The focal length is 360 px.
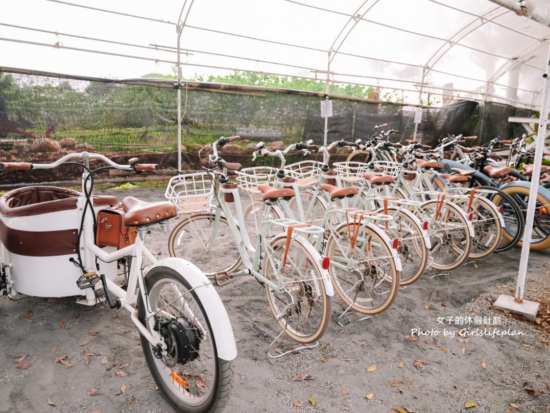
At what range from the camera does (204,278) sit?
1.62 meters

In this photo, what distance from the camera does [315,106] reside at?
27.2ft

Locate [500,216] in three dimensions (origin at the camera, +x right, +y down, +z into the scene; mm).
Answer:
(2214, 103, 3610)

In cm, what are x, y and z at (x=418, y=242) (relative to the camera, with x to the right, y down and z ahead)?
(127, 32, 325)

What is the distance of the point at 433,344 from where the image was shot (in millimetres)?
2482

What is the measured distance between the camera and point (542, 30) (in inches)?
353

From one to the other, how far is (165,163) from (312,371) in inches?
218

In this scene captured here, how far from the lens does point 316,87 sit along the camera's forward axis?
1325 centimetres

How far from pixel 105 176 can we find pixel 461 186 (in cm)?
570

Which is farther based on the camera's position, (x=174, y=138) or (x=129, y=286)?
(x=174, y=138)

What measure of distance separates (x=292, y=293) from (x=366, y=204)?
4.81 ft

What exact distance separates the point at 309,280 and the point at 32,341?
5.90 ft

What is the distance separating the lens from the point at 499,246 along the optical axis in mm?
4232

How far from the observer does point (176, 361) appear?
1.66 m

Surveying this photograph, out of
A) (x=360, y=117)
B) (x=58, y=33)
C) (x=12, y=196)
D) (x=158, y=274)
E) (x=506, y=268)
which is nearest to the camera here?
(x=158, y=274)

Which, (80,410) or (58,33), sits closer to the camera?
(80,410)

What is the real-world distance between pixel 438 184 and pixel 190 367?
4.03m

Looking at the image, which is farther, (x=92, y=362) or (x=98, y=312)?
(x=98, y=312)

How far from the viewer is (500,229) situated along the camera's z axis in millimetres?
3606

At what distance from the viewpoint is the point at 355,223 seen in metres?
2.73

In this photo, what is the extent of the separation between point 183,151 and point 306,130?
2854 millimetres

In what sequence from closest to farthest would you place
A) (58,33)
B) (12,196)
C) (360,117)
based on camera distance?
1. (12,196)
2. (58,33)
3. (360,117)

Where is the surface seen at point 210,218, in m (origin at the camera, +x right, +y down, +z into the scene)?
(-0.56, 0.10, 3.14)
